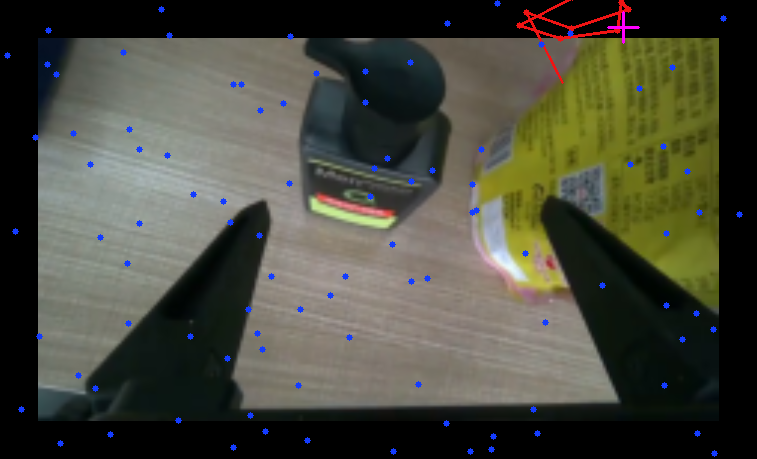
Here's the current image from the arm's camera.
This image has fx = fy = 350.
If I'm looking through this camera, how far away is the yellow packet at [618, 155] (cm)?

16.6

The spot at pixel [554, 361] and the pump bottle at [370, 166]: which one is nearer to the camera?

pump bottle at [370, 166]

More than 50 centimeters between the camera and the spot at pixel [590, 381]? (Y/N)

N

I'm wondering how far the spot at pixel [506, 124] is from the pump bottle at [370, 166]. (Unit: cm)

18.9

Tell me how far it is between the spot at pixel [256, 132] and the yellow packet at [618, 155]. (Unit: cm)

22.0

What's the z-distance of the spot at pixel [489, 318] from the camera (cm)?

25.3

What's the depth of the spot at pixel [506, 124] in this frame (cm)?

29.3

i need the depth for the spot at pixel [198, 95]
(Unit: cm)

24.1

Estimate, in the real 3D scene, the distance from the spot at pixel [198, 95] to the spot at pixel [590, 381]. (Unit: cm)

35.7

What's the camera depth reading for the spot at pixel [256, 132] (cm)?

24.5

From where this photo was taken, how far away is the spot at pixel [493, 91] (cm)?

29.5

